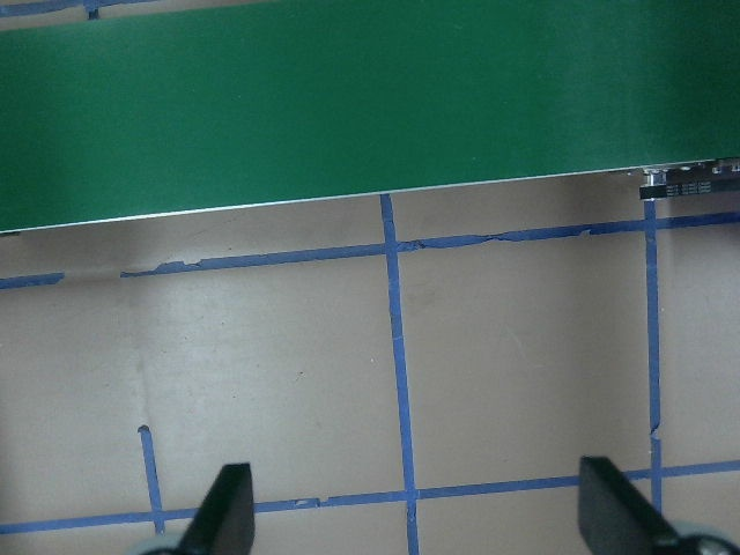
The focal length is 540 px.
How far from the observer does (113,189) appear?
16.24 inches

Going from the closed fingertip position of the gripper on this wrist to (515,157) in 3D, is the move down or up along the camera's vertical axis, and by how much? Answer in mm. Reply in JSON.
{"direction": "up", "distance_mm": 149}

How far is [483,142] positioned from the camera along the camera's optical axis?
1.336 ft

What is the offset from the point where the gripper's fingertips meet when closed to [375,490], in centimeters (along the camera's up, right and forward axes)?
(-14.8, -0.9, 35.9)

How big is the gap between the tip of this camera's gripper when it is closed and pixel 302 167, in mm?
295

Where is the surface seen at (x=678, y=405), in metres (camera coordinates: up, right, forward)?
(-0.121, 0.290, 0.508)

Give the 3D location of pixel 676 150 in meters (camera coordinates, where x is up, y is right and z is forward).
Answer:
(0.096, 0.231, 0.407)

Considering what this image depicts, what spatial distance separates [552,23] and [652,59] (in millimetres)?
81

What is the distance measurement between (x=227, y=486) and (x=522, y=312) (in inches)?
15.98

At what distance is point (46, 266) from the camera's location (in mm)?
492

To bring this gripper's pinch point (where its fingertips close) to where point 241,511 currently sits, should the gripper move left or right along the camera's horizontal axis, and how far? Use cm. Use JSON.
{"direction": "left", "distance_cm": 4.4}

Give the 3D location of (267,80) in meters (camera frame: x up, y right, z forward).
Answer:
(0.149, -0.079, 0.405)

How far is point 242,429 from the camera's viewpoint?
511 mm

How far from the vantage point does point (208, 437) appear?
1.681 ft

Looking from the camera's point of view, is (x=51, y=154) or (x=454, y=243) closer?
(x=51, y=154)

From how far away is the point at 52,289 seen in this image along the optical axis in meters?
0.494

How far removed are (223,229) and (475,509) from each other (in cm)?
35.8

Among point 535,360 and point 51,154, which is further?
point 535,360

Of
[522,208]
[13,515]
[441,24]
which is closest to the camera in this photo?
[441,24]

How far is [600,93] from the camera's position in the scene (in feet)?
1.325

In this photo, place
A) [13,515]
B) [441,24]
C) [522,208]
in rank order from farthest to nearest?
[13,515]
[522,208]
[441,24]

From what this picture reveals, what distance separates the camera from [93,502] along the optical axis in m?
0.520

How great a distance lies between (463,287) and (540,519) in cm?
24.2

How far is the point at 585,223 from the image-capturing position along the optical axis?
0.486 m

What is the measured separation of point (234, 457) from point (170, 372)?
10.1 centimetres

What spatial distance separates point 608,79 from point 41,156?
0.435 metres

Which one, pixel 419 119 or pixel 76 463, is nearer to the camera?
pixel 419 119
